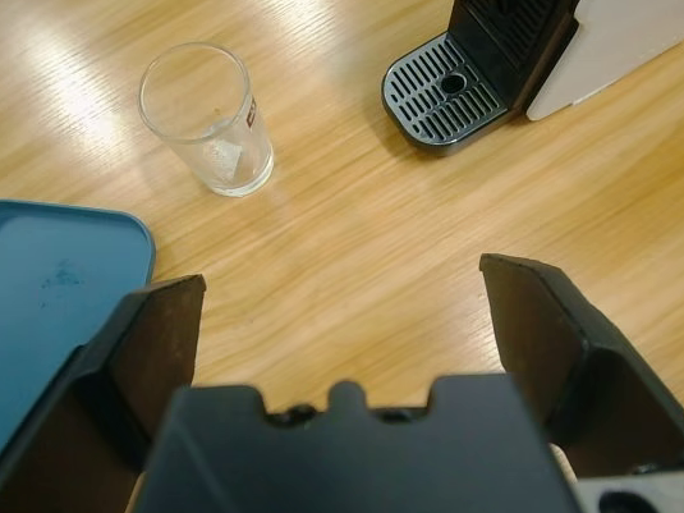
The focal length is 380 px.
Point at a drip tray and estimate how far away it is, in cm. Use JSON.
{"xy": [441, 100], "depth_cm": 29.2}
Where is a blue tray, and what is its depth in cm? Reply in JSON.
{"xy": [41, 271], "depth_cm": 31.1}
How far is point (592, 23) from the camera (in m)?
0.208
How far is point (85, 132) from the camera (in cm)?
33.0
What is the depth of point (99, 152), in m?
0.326
